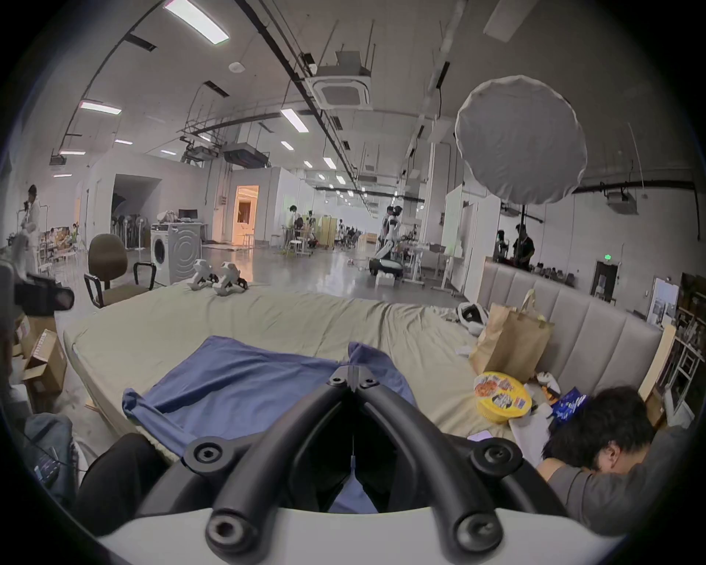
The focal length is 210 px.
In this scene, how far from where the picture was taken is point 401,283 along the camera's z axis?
4130mm

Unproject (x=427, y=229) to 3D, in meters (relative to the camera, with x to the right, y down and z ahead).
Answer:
(2.187, -1.575, 5.824)

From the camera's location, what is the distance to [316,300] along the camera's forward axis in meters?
1.132

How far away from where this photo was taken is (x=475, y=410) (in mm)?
430

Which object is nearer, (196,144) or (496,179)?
(496,179)

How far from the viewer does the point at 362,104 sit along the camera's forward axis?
280.9 cm

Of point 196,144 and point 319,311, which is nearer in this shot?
point 319,311

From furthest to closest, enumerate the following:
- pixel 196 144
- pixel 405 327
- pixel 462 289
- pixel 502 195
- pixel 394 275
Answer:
pixel 196 144, pixel 394 275, pixel 462 289, pixel 502 195, pixel 405 327

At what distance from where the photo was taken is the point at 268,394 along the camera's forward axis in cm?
43.3

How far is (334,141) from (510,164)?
22.105ft

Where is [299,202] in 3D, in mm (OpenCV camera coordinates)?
(-1984, -2980, 7270)

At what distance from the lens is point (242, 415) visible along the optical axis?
35.3 centimetres

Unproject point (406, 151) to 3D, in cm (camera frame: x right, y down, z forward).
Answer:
(200.0, -490.2, 665.4)

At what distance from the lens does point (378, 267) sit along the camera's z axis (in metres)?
4.226

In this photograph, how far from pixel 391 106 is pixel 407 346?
280.80 inches

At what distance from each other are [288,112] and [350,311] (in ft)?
15.334

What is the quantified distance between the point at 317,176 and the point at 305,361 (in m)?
8.037

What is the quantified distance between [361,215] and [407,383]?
735.9 centimetres

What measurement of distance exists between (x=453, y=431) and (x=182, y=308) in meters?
1.115

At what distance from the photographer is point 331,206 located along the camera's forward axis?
7.391 m

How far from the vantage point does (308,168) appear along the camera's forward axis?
7.157 meters

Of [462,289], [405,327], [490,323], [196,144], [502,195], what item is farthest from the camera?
[196,144]

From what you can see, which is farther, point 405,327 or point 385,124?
point 385,124
